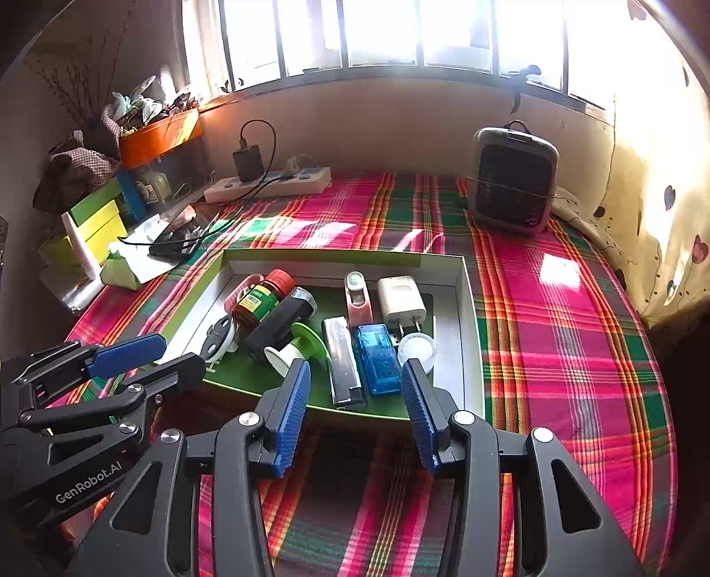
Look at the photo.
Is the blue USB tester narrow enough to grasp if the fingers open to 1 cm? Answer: No.
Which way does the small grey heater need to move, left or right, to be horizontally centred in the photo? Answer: left
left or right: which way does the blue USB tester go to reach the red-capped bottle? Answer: left
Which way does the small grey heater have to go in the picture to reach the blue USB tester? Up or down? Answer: down
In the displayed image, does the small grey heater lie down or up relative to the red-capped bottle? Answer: up
